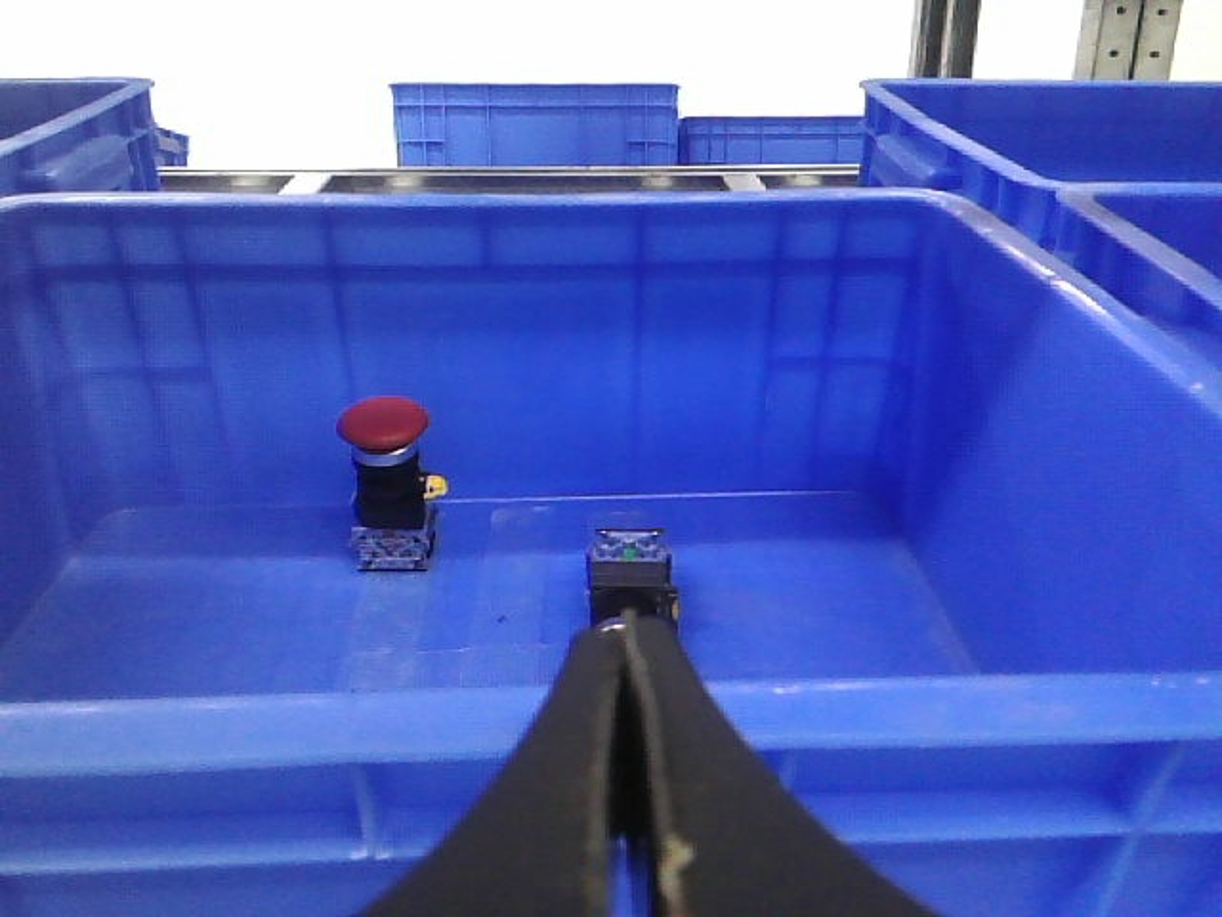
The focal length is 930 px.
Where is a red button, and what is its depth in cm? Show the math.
Position in the image: (386, 425)
Opposite edges: (337, 425), (428, 425)
Size in the image = 428 − 337 = 91 px
Actual size ≈ 3.8 cm
Distance = focal length × actual size / size in the image = 930 × 3.8 / 91 = 38.8 cm
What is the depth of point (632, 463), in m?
0.467
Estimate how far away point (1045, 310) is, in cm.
32.2
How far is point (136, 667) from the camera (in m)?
0.374
